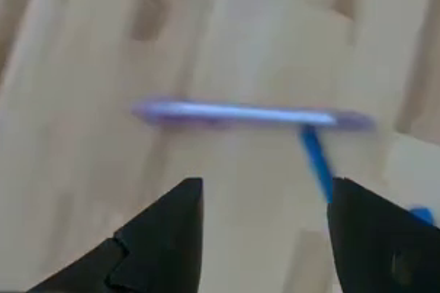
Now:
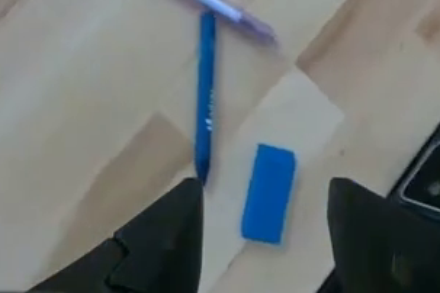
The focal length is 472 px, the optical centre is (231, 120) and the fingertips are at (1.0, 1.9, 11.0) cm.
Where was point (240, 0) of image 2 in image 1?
[325, 104]
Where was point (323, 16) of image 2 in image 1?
[401, 78]
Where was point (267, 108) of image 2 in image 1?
[388, 179]
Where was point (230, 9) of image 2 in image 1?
[320, 116]
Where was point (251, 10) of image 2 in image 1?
[339, 106]
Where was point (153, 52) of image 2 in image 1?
[275, 181]
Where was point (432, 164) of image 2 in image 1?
out of view
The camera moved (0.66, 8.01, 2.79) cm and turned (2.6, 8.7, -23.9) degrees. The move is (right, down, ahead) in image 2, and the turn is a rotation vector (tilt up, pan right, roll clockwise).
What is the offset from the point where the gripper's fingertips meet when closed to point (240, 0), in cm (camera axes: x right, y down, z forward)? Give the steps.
In image 1: (325, 104)
Lens distortion: small
With the camera's turn undone = (325, 104) rotated by (-2.6, -8.7, 23.9) degrees = (248, 149)
Parallax in y = 149 - 0 = 149 px
Pixels from centre = 149 - 120 = 29 px
Depth = (focal length * move down - pixels from centre * move ahead) / parallax = (472 * 8.01 - 29 * 2.79) / 149 = (3780.72 - 80.91) / 149 = 3699.81 / 149 = 24.8 cm
Right of the camera = (x - centre x) * depth / focal length = (240 - 231) * 24.8 / 472 = 0.5 cm
Down from the camera = (y - centre y) * depth / focal length = (0 - 120) * 24.8 / 472 = -6.3 cm
Offset = (right, down, depth) - fingertips = (0.5, -6.3, 24.8) - (1.0, 1.9, 11.0) = (-0.5, -8.2, 13.8) cm
Between the fingers? no
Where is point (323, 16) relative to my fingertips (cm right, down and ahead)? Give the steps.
In image 1: (401, 78)
Lens distortion: small
With the camera's turn undone = (401, 78) rotated by (-2.6, -8.7, 23.9) degrees = (324, 155)
Parallax in y = 155 - 16 = 139 px
Pixels from centre = 155 - 120 = 35 px
Depth = (focal length * move down - pixels from centre * move ahead) / parallax = (472 * 8.01 - 35 * 2.79) / 139 = (3780.72 - 97.65) / 139 = 3683.07 / 139 = 26.5 cm
Right of the camera = (x - centre x) * depth / focal length = (323 - 231) * 26.5 / 472 = 5.2 cm
Down from the camera = (y - centre y) * depth / focal length = (16 - 120) * 26.5 / 472 = -5.8 cm
Offset = (right, down, depth) - fingertips = (5.2, -5.8, 26.5) - (1.0, 1.9, 11.0) = (4.2, -7.7, 15.5) cm
Between the fingers? no
